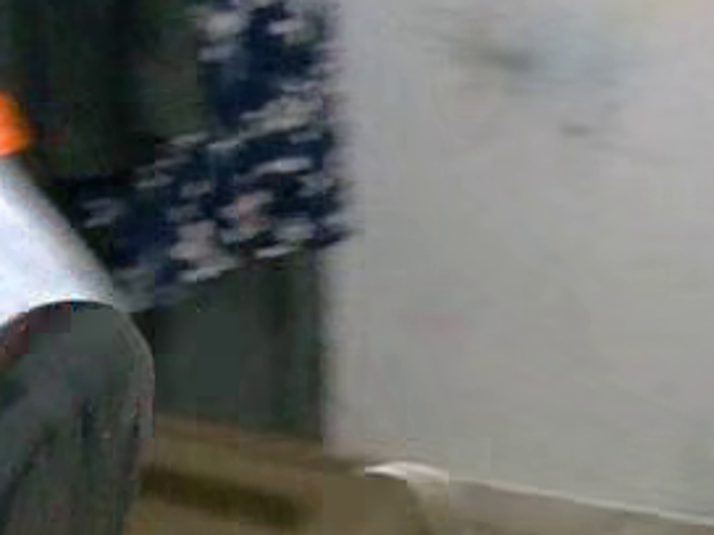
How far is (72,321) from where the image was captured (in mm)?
92

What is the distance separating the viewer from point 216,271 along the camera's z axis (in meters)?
1.095

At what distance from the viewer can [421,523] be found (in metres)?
0.390

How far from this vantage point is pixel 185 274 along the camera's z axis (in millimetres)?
1046

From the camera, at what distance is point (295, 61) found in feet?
3.809

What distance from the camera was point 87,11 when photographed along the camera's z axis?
0.893 m

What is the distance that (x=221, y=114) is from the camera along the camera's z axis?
3.659 ft

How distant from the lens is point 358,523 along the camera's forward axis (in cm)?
37.3

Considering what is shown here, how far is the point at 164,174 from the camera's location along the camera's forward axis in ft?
3.328
